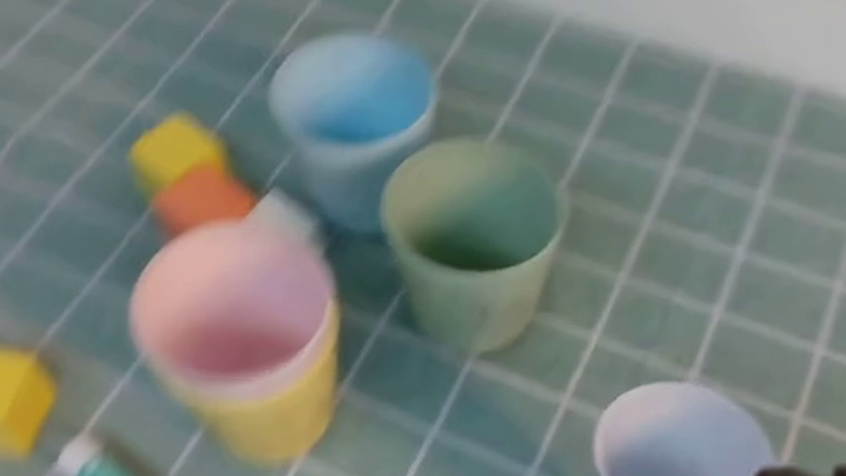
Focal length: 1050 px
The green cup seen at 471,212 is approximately 7.7 cm in width.
